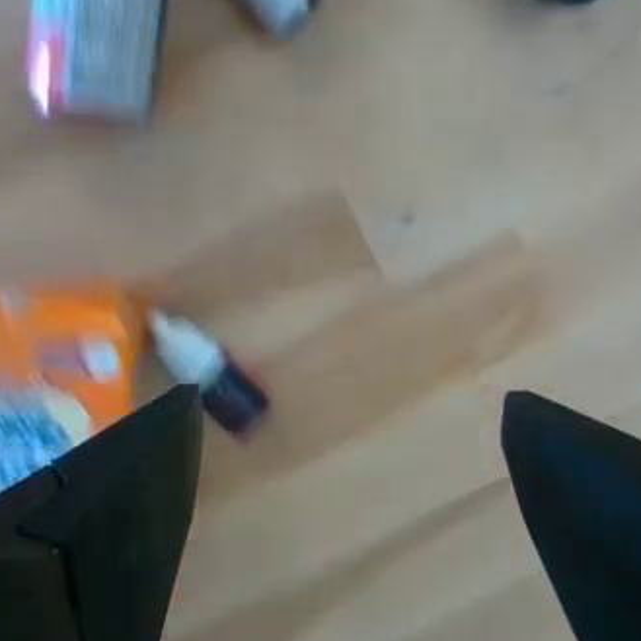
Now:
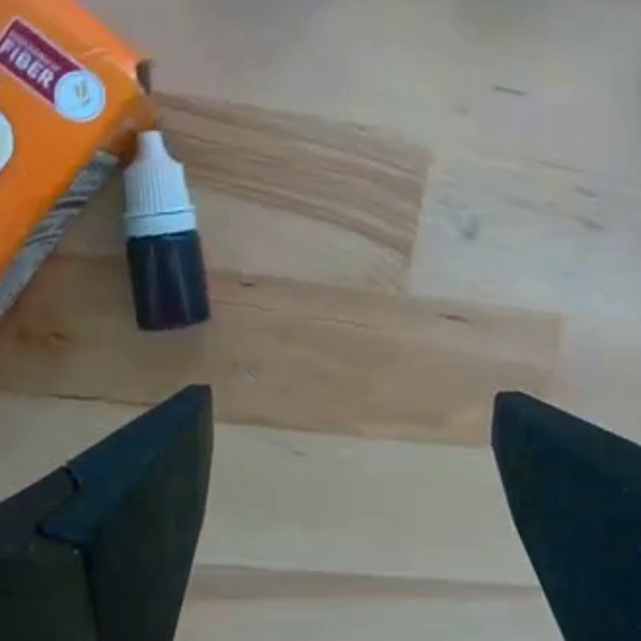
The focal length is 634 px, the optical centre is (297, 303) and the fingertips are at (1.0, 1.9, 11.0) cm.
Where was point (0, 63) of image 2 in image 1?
[47, 371]
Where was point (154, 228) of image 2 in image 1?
[199, 378]
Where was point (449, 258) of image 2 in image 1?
[404, 246]
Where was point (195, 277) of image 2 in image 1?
[244, 384]
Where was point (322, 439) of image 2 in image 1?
[397, 419]
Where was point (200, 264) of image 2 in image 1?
[241, 375]
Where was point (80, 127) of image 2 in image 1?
[115, 375]
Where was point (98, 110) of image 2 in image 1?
[116, 360]
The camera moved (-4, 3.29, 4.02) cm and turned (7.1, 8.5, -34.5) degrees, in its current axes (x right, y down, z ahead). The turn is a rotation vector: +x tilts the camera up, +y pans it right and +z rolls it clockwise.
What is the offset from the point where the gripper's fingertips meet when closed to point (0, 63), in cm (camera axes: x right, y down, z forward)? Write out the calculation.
Match in image 1: (47, 371)
Lens distortion: small
Without the rotation = (47, 371) rotated by (-7.1, -8.5, 34.5) degrees = (-84, 258)
Disparity in y = 258 − 63 = 195 px
Pixels from centre = 258 − 303 = -45 px
Depth = (focal length × move down − pixels from centre × move ahead) / disparity = (634 × 3.29 − (-45) × 4.02) / 195 = (2085.86 − (-180.9)) / 195 = 2266.76 / 195 = 11.6 cm
Right of the camera = (x − centre x) × depth / focal length = (0 − 297) × 11.6 / 634 = -5.4 cm
Down from the camera = (y − centre y) × depth / focal length = (63 − 303) × 11.6 / 634 = -4.4 cm
Offset = (right, down, depth) − fingertips = (-5.4, -4.4, 11.6) − (1.0, 1.9, 11.0) = (-6.4, -6.3, 0.6) cm
If I closed now, would that point be between the fingertips? no
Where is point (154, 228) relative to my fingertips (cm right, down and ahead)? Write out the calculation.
Match in image 1: (199, 378)
Lens distortion: small
Without the rotation = (199, 378) rotated by (-7.1, -8.5, 34.5) degrees = (52, 357)
Disparity in y = 357 − 228 = 129 px
Pixels from centre = 357 − 303 = 54 px
Depth = (focal length × move down − pixels from centre × move ahead) / disparity = (634 × 3.29 − 54 × 4.02) / 129 = (2085.86 − 217.08) / 129 = 1868.78 / 129 = 14.5 cm
Right of the camera = (x − centre x) × depth / focal length = (154 − 297) × 14.5 / 634 = -3.3 cm
Down from the camera = (y − centre y) × depth / focal length = (228 − 303) × 14.5 / 634 = -1.7 cm
Offset = (right, down, depth) − fingertips = (-3.3, -1.7, 14.5) − (1.0, 1.9, 11.0) = (-4.3, -3.6, 3.5) cm
If I closed now, would that point be between the fingertips? no
